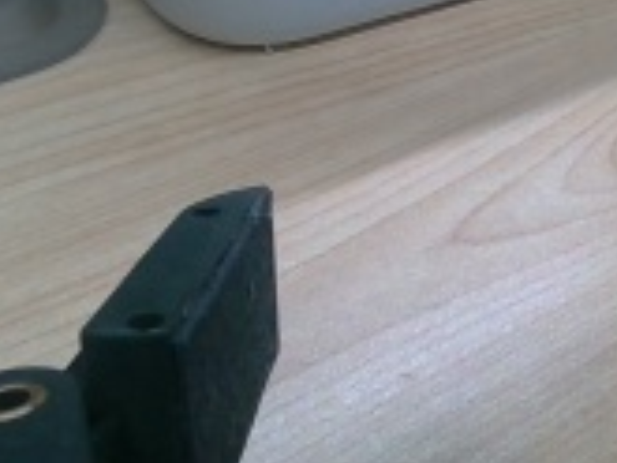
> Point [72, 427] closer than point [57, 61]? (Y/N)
Y.
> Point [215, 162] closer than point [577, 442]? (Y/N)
N.
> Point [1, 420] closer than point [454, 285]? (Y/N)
Y.
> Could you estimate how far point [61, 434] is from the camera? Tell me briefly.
Looks like 6.4 cm.
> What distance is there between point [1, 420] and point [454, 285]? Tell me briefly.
approx 10.1 cm
